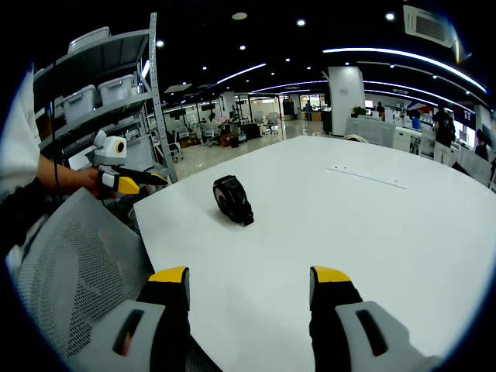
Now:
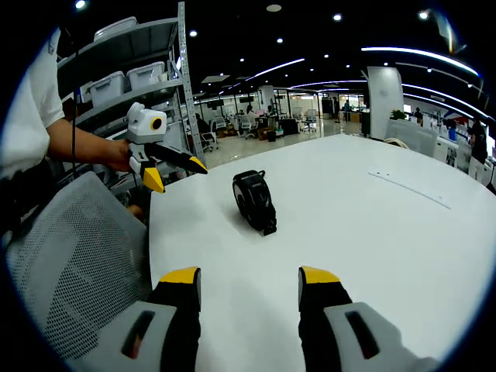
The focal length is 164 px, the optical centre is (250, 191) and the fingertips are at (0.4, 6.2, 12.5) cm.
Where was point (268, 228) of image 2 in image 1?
[247, 220]
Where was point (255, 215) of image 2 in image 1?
[235, 210]
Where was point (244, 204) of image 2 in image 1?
[225, 203]
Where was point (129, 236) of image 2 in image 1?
[124, 245]
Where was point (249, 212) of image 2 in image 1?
[230, 209]
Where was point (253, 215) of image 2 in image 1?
[234, 211]
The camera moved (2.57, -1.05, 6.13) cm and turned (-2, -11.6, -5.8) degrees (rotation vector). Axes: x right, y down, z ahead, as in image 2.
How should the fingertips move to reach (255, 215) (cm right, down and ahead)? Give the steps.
In image 1: (235, 210)
Lens distortion: small
Without the rotation = (235, 210) rotated by (2, 11.6, 5.8) degrees = (267, 204)
Shift in x = 267 - 255 = 12 px
Pixels from centre = 267 - 250 = 17 px
Depth = (focal length × move right - pixels from centre × move ahead) / shift = (164 × 2.57 - 17 × 6.13) / 12 = (421.48 - 104.21) / 12 = 317.27 / 12 = 26.4 cm
Right of the camera = (x - centre x) × depth / focal length = (255 - 250) × 26.4 / 164 = 0.8 cm
Down from the camera = (y - centre y) × depth / focal length = (215 - 191) × 26.4 / 164 = 3.9 cm
From the fingertips = (right, down, depth) - fingertips = (0.8, 3.9, 26.4) - (0.4, 6.2, 12.5) = (0.4, -2.3, 13.9) cm
Between the fingers? no
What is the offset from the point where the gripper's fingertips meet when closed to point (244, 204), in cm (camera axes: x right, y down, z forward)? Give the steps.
In image 1: (225, 203)
Lens distortion: small
Without the rotation = (225, 203) rotated by (2, 11.6, 5.8) degrees = (258, 196)
Shift in x = 258 - 244 = 14 px
Pixels from centre = 258 - 250 = 8 px
Depth = (focal length × move right - pixels from centre × move ahead) / shift = (164 × 2.57 - 8 × 6.13) / 14 = (421.48 - 49.04) / 14 = 372.44 / 14 = 26.6 cm
Right of the camera = (x - centre x) × depth / focal length = (244 - 250) × 26.6 / 164 = -1.0 cm
Down from the camera = (y - centre y) × depth / focal length = (204 - 191) × 26.6 / 164 = 2.1 cm
From the fingertips = (right, down, depth) - fingertips = (-1.0, 2.1, 26.6) - (0.4, 6.2, 12.5) = (-1.4, -4.1, 14.1) cm
Between the fingers? no
